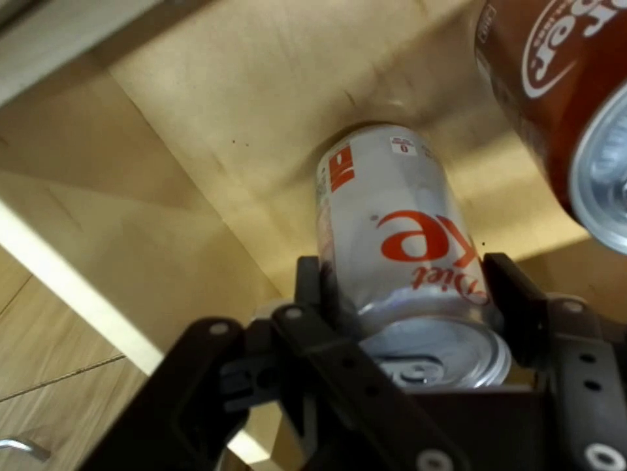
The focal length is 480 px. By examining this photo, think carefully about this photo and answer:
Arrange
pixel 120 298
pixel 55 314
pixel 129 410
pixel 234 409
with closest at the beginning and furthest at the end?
pixel 129 410 → pixel 234 409 → pixel 120 298 → pixel 55 314

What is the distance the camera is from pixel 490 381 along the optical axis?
140 mm

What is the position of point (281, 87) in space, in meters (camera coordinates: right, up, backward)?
(-0.014, 0.062, -0.201)

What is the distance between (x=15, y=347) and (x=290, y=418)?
0.502 meters

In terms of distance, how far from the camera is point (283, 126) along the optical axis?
21.2 cm

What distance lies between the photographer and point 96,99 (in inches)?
7.40

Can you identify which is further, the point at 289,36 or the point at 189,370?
the point at 289,36

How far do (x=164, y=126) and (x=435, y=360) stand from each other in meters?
0.155

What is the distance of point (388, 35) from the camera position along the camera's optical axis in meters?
0.185

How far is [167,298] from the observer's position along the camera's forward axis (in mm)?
188

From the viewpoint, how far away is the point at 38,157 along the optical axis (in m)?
0.154

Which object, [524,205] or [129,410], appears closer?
[129,410]

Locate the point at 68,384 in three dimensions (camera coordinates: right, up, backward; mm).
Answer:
(-201, -123, -395)

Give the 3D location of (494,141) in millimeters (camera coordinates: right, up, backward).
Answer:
(78, 41, -207)

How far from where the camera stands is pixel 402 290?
0.131 metres

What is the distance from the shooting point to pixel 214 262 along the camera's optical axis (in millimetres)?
227

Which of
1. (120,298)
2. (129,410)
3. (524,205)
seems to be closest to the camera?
(129,410)

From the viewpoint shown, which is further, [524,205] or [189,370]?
[524,205]

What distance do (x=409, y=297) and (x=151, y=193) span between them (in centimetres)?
12.3

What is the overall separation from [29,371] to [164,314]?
0.347 meters

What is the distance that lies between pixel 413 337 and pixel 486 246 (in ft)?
0.423

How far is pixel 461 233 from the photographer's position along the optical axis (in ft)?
0.502

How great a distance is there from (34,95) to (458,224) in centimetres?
14.6
